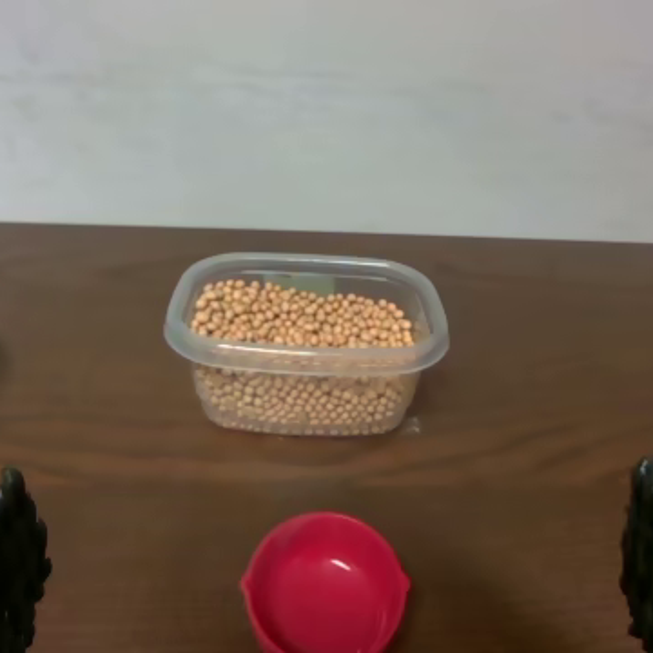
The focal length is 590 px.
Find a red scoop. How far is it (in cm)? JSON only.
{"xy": [325, 583], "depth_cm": 25.2}
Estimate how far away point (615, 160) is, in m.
0.608
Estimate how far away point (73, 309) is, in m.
0.467
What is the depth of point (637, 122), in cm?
58.8
